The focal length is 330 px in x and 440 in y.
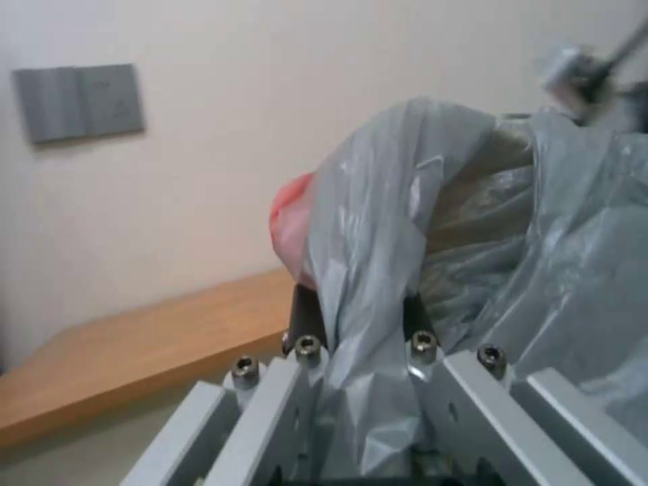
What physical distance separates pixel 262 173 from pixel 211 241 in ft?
0.468

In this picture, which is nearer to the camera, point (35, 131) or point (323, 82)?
point (35, 131)

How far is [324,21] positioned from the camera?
2.264ft

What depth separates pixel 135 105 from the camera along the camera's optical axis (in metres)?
0.565

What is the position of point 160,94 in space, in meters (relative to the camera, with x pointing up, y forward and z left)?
(0.203, 0.582, 0.291)

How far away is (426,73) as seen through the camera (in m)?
0.781

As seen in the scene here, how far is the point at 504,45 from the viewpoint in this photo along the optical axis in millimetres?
830

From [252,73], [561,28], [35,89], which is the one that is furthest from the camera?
[561,28]

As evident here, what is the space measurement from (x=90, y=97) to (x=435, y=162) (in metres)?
0.612

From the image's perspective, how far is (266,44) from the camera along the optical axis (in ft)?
2.127

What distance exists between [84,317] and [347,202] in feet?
2.016

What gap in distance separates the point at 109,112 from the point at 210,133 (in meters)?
0.166

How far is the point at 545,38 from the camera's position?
0.880 m

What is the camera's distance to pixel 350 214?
12.4 cm

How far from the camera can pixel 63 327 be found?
0.549m

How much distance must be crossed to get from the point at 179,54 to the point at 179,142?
0.386 feet

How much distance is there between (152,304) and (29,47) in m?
0.354

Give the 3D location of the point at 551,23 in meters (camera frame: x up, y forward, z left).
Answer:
(0.453, 0.879, -0.621)

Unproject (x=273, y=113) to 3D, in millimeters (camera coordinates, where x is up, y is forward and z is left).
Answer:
(203, 667, 101)

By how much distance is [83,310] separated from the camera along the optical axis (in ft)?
1.835

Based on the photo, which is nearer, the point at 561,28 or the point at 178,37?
the point at 178,37

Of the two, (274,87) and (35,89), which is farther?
(274,87)

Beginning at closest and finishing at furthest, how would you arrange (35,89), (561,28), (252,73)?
(35,89)
(252,73)
(561,28)
